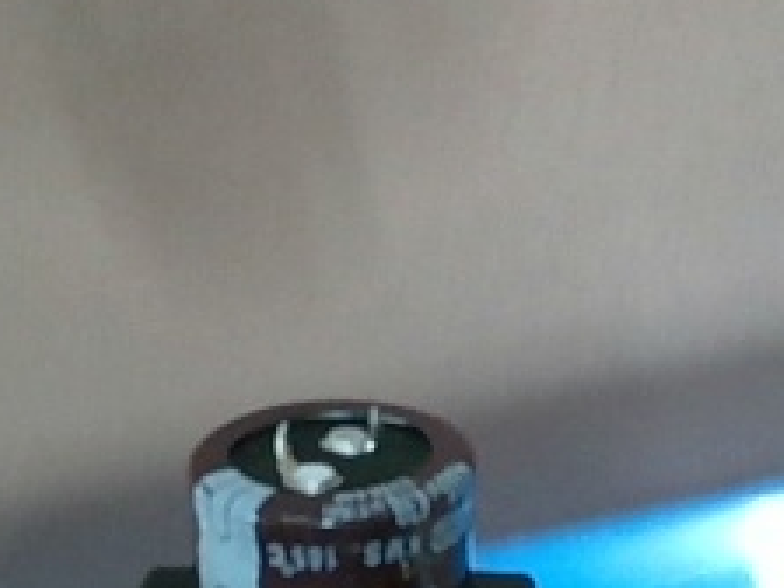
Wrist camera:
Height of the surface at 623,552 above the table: 4 cm.
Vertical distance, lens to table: 23 cm.
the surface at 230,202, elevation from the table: 0 cm.
